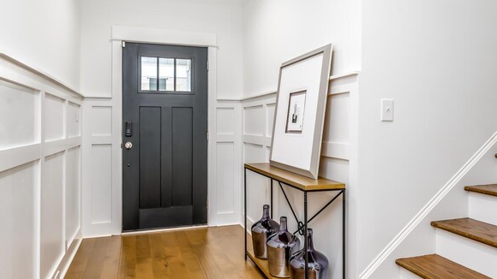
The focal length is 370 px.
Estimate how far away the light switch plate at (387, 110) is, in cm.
198.3
